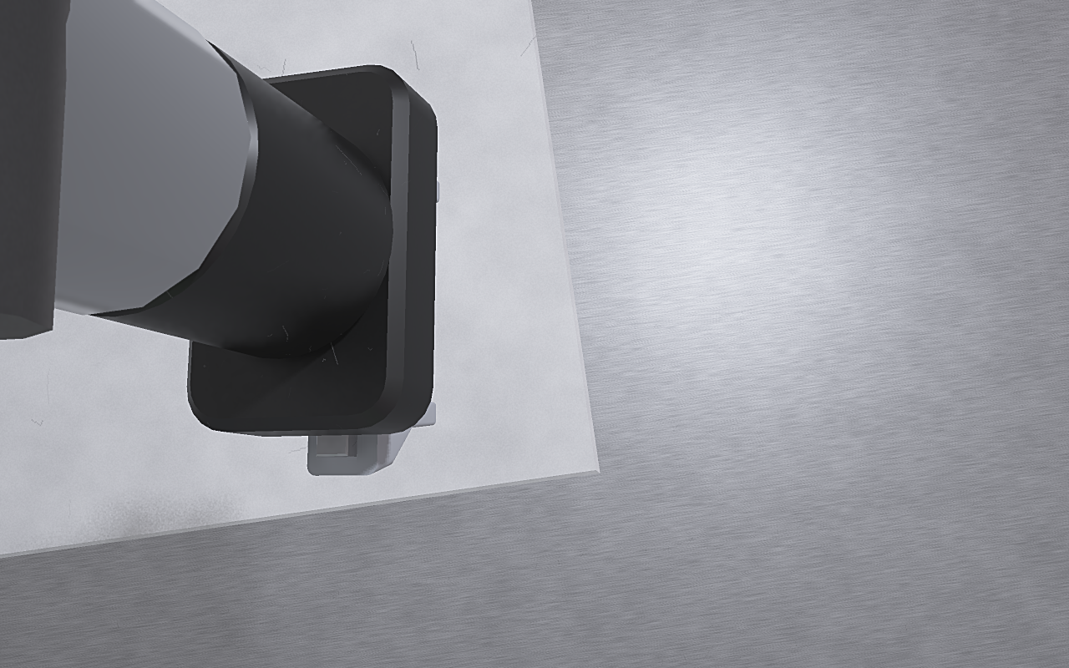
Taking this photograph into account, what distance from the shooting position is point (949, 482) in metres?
1.436

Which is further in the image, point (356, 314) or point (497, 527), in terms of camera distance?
point (497, 527)

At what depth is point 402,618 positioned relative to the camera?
1420 millimetres

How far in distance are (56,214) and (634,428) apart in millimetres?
1326

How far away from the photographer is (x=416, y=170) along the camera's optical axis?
25.9 cm

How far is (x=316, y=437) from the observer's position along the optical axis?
0.280 meters

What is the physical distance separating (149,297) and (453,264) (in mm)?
364

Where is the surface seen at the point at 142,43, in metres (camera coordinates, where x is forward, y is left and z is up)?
(0.163, 0.061, 0.045)

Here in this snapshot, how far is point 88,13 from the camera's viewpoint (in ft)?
0.495

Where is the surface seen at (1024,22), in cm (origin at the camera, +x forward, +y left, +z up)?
(150.0, -69.8, 44.5)

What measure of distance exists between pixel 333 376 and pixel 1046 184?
1.465m

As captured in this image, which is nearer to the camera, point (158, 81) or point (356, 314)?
point (158, 81)

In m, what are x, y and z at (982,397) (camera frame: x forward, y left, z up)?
(1.448, -0.617, -0.087)

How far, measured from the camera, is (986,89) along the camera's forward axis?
1490mm

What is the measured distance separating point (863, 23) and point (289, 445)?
4.051 ft

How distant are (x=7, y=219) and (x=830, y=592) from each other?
4.676ft

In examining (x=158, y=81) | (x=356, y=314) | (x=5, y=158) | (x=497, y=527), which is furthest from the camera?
(x=497, y=527)

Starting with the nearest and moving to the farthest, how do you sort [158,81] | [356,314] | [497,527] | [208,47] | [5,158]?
1. [5,158]
2. [158,81]
3. [208,47]
4. [356,314]
5. [497,527]

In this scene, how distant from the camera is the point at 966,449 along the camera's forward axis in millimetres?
1441

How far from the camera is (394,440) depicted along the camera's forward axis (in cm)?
28.9

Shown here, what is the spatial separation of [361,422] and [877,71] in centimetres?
141.0

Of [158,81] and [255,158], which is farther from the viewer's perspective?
[255,158]

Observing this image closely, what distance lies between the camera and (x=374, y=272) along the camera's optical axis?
0.240 metres
